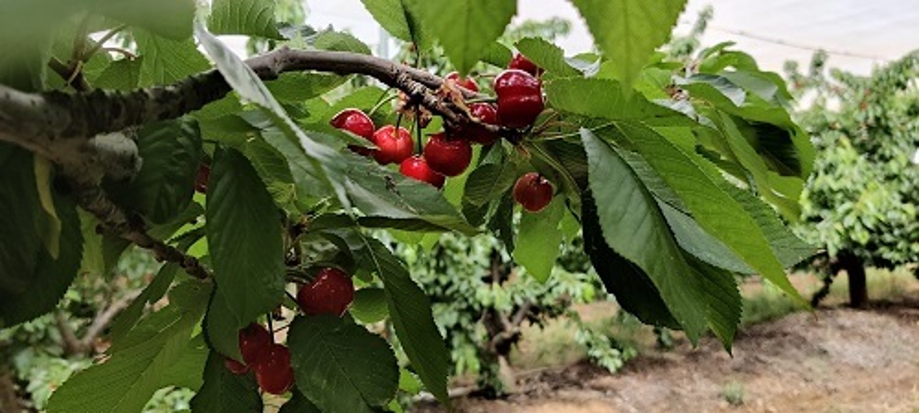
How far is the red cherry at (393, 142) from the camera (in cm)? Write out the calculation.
Endpoints: (373, 142), (413, 142)
Physical size ≈ 2.2 cm
Size in pixels = 413 − 373 = 40 px
Focal length ≈ 830 px
Distance from the camera = focal length × physical size ÷ size in pixels = 830 × 2.2 ÷ 40 = 45.7 cm
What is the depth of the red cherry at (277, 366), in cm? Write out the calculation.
Endpoints: (274, 343), (274, 394)
Physical size ≈ 2.5 cm
Size in pixels = 394 − 343 = 51 px
Distance from the camera = focal length × physical size ÷ size in pixels = 830 × 2.5 ÷ 51 = 40.7 cm
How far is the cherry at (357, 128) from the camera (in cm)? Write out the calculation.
Endpoints: (338, 112), (371, 154)
Physical size ≈ 2.8 cm
Size in pixels = √((371 − 338)² + (154 − 112)²) = 53 px
Distance from the camera = focal length × physical size ÷ size in pixels = 830 × 2.8 ÷ 53 = 43.8 cm
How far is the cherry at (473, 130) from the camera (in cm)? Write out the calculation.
Endpoints: (482, 102), (482, 145)
Physical size ≈ 2.1 cm
Size in pixels = 145 − 102 = 43 px
Distance from the camera = focal length × physical size ÷ size in pixels = 830 × 2.1 ÷ 43 = 40.5 cm
